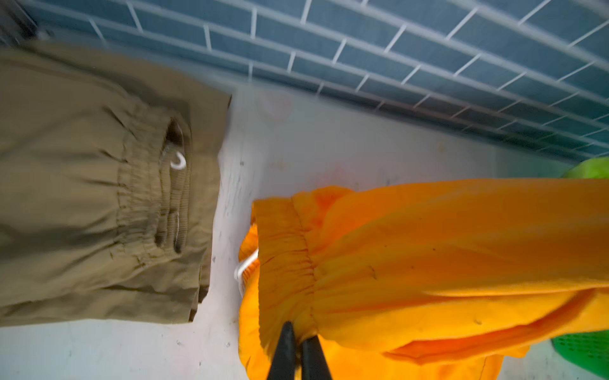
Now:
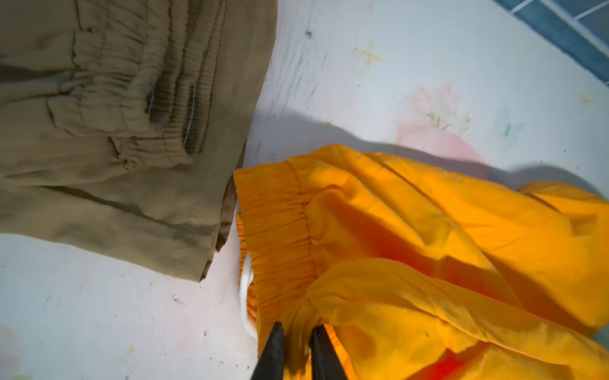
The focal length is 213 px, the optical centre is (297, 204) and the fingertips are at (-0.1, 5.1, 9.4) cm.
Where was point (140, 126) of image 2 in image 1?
[153, 250]
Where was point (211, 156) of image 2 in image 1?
[191, 249]
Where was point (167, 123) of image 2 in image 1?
[166, 242]
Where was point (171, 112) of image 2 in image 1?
[167, 233]
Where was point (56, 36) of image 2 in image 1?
[110, 215]
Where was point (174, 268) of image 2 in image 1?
[173, 318]
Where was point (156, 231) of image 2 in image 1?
[162, 299]
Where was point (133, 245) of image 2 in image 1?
[149, 310]
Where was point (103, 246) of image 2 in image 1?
[132, 315]
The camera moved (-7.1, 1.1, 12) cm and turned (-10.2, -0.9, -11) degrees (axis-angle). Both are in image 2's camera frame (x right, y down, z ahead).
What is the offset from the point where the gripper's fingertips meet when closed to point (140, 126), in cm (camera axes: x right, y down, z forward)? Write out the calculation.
Match in image 1: (153, 250)
Lens distortion: small, but non-square pixels can throw off triangulation
Depth by eye ≈ 11.0 cm
Right of the camera ≈ -8.1 cm
Down from the camera ≈ -3.8 cm
Offset = (right, down, depth) - fingertips = (-8.1, -3.8, 11.0) - (-0.1, 5.1, 9.4) = (-8.0, -8.9, 1.6) cm
Would closing now pinch that exact spot? no
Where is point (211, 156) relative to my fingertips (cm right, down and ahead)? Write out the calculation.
Match in image 1: (191, 249)
Lens distortion: small, but non-square pixels can throw off triangulation
Depth by eye ≈ 15.7 cm
Right of the camera ≈ -6.3 cm
Down from the camera ≈ -3.3 cm
Offset = (right, down, depth) - fingertips = (-6.3, -3.3, 15.7) - (-0.1, 5.1, 9.4) = (-6.2, -8.4, 6.3) cm
Would closing now pinch that exact spot? no
